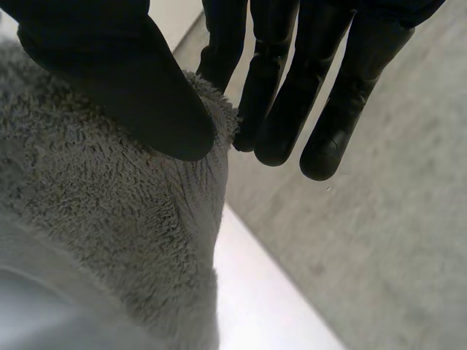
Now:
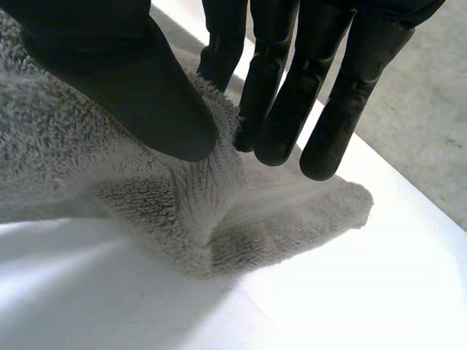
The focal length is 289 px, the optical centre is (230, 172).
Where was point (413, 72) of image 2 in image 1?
[366, 266]
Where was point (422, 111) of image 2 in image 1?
[375, 303]
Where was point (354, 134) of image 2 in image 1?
[315, 313]
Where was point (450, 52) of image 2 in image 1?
[395, 256]
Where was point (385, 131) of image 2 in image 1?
[344, 316]
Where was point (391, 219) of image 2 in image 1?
out of view
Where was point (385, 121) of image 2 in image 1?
[343, 306]
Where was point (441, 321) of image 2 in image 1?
out of view
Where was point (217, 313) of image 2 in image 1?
out of view
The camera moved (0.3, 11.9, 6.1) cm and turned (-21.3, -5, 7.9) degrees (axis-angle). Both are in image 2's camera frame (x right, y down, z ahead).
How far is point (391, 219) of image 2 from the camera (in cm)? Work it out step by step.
Match in image 1: out of view, so can't triangulate
Depth by eye ≈ 39.7 cm
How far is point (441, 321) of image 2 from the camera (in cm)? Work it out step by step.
Match in image 1: out of view, so can't triangulate
Depth by eye ≈ 28.9 cm
